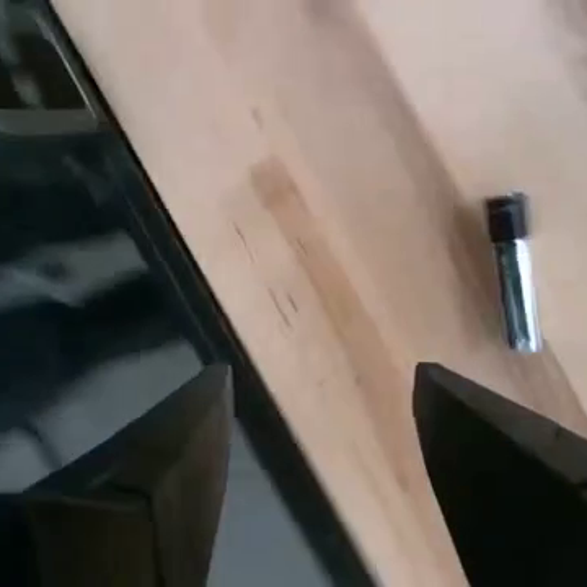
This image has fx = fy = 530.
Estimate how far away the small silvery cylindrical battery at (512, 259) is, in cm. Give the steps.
True size ≈ 4.5 cm
Opposite edges: (504, 195), (525, 351)
Apparent size = sqrt((525 - 504)^2 + (351 - 195)^2) = 157 px
Distance from the camera = focal length * true size / apparent size = 530 * 4.5 / 157 = 15.2 cm
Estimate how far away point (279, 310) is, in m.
0.192
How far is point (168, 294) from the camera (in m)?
0.212
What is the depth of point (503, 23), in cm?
13.8
